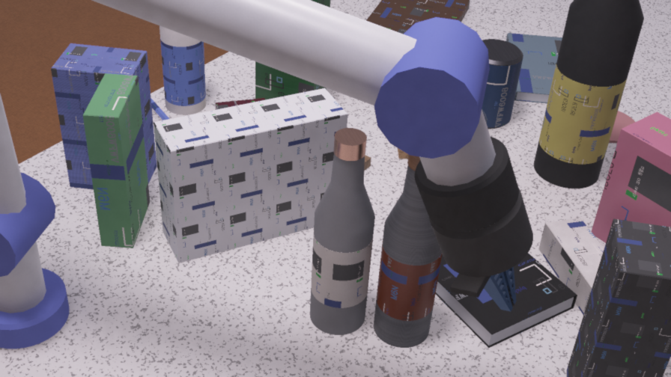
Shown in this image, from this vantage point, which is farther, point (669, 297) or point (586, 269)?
point (586, 269)

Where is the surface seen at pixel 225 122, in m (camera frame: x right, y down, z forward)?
(-0.120, -0.072, 0.957)

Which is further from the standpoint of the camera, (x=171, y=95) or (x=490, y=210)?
(x=171, y=95)

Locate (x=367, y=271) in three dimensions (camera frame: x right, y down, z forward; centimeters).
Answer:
(3.2, 8.4, 89.1)

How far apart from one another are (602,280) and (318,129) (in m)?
0.354

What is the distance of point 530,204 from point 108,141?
532 mm

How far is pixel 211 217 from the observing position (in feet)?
3.225

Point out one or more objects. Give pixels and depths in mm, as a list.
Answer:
- bottle [342, 241]: 847 mm
- box [117, 159]: 942 mm

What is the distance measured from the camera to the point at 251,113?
3.197 feet

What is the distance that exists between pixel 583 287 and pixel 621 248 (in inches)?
8.72

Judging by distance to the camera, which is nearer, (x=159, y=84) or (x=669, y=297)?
(x=669, y=297)

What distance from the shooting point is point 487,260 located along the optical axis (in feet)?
2.209

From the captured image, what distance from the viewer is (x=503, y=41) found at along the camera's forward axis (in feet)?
4.093

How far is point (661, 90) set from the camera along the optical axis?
4.537ft

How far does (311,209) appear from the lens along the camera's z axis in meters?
1.045

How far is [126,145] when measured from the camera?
953 millimetres

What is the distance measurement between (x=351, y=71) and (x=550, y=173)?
62.2 cm

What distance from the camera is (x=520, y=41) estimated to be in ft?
4.780
